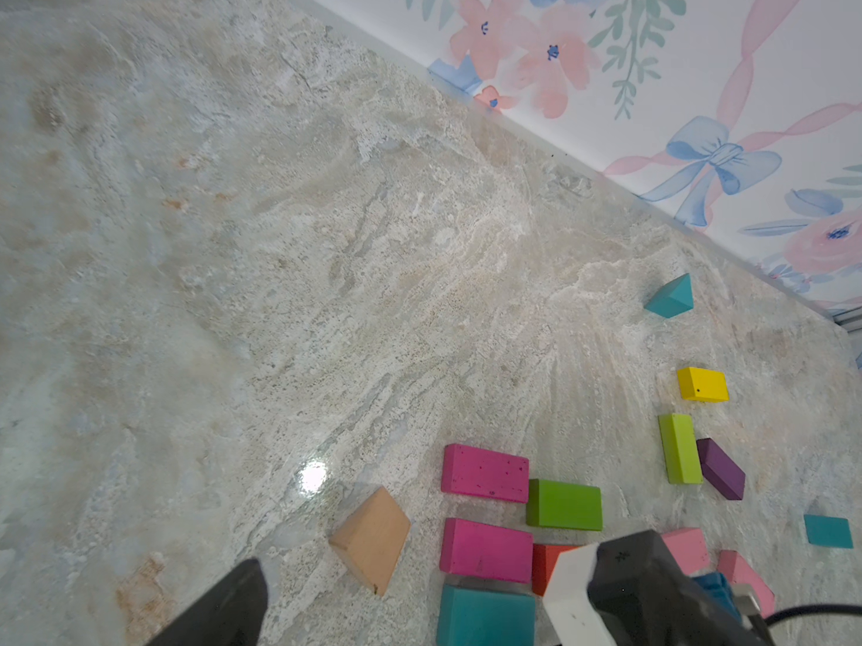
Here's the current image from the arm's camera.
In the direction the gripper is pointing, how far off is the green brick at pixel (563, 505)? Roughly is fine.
About 14 cm.

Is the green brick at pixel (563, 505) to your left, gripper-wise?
No.

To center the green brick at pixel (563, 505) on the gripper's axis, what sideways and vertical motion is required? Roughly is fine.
8 cm right; 13 cm down.

